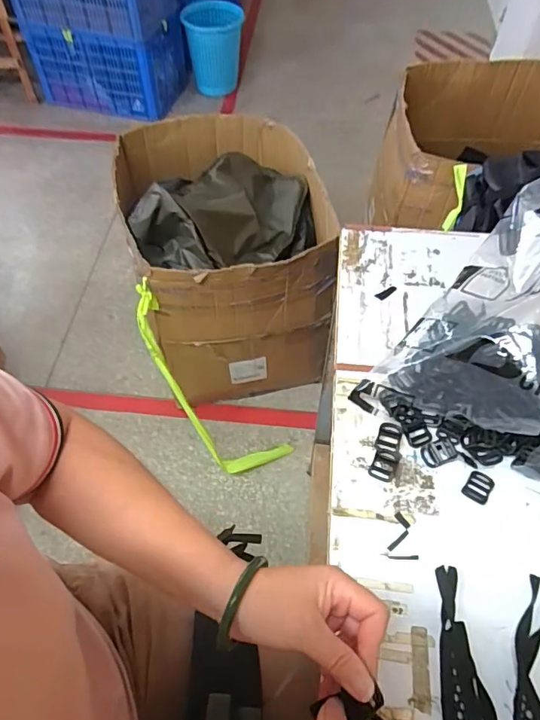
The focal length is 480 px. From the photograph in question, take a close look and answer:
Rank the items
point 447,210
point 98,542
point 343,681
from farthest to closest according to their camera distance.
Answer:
point 447,210, point 98,542, point 343,681

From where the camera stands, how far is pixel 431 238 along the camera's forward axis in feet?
2.414

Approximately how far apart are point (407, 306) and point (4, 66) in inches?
92.16

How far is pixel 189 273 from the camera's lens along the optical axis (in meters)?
1.019

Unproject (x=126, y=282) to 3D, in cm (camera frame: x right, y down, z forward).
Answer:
(-50.7, -24.9, 175.5)

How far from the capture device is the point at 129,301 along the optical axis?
1.747m

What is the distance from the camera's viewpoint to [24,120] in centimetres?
243.4

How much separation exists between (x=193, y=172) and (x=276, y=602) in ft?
4.413

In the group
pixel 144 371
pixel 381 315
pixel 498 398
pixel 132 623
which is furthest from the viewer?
pixel 144 371

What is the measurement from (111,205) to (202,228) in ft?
2.933

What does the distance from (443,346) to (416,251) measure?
0.267 metres

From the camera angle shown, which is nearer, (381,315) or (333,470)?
(333,470)

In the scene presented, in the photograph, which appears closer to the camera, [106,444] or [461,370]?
[106,444]

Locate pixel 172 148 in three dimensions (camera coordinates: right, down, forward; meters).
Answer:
(-0.268, -0.553, 1.429)

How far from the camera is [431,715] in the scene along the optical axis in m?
0.360

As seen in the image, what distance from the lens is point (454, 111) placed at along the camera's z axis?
1.521 metres

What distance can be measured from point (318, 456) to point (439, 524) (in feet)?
2.206

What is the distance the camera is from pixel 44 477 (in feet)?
1.147

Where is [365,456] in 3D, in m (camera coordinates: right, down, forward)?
(0.105, 0.111, 0.516)

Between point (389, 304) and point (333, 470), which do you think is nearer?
point (333, 470)

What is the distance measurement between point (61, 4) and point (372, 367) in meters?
2.101

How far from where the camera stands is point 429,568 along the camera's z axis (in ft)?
1.440

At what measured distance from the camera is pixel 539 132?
155.3 centimetres
